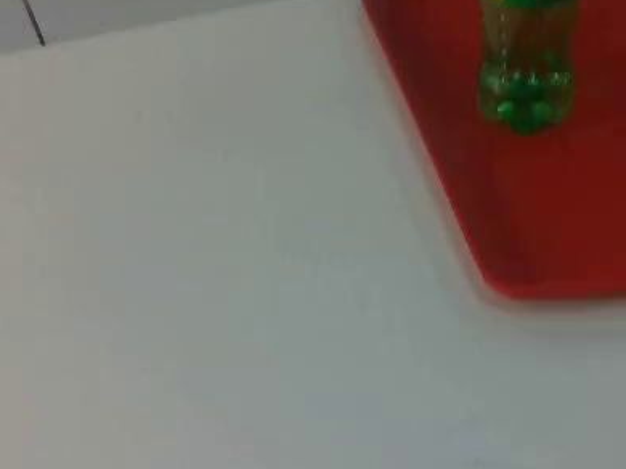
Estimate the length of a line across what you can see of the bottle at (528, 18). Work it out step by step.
Actual size ~ 5.2 cm
Edge pixels: (483, 18), (573, 18)
Size in the image = 573 - 483 = 90 px
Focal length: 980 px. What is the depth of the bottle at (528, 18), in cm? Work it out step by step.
Distance = focal length * actual size / size in the image = 980 * 5.2 / 90 = 56.6 cm
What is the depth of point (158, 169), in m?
0.626
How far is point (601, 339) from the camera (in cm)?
51.3
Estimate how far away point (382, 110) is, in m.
0.654
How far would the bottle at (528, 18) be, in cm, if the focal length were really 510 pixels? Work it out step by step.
Distance = focal length * actual size / size in the image = 510 * 5.2 / 90 = 29.5 cm
